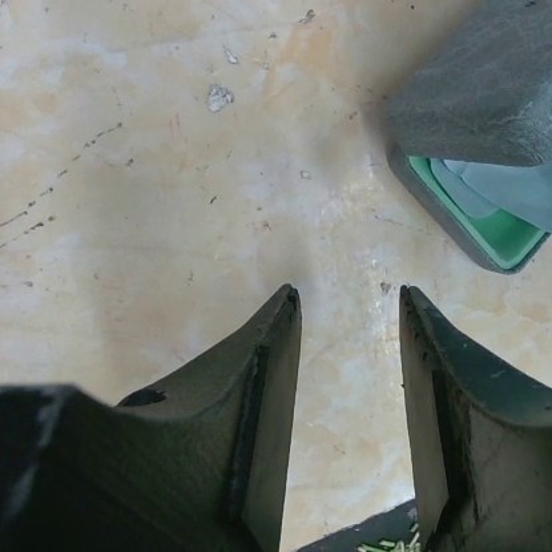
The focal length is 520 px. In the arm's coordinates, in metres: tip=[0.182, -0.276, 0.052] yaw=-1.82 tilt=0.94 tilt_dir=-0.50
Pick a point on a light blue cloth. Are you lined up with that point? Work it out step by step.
Light blue cloth: at (546, 196)
Spot straight below the gripper: (315, 289)
Offset right in the picture ~ 0.089 m
Offset up in the picture ~ 0.035 m
Picture right, in the arm's axes = (cos(yaw), sin(yaw)) = (cos(-1.82), sin(-1.82)) = (-0.247, -0.969)
Picture up, in the arm's axes = (-sin(yaw), cos(yaw)) = (0.969, -0.247)
Move = offset right * picture right + offset up * picture up = 0.089 * (-0.247, -0.969) + 0.035 * (0.969, -0.247) = (0.012, -0.095) m
Target = tip + move = (0.182, -0.276) + (0.012, -0.095) = (0.194, -0.371) m
Distance to move = sqrt(0.012**2 + (-0.095)**2) = 0.096 m
Lined up (within 0.02 m)? 0.096 >= 0.02, so no
